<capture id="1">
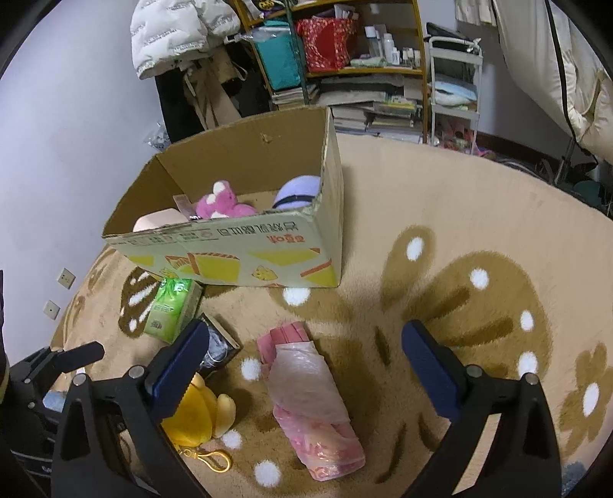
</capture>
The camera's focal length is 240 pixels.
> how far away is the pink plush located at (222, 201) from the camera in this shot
24.3 cm
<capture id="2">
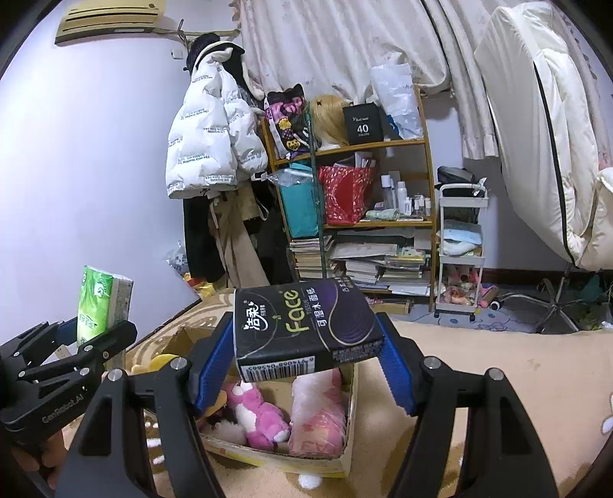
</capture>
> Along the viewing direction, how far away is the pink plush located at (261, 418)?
21.9 cm
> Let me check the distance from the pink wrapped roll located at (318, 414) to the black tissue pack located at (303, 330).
14.6 cm
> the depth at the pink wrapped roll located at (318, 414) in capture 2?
18.3 cm
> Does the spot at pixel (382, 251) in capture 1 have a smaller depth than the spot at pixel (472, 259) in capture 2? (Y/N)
Y
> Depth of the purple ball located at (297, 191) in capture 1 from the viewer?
21.9 cm
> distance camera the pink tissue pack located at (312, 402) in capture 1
14.6 cm
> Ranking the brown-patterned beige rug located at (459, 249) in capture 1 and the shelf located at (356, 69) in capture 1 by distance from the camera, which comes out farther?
The shelf
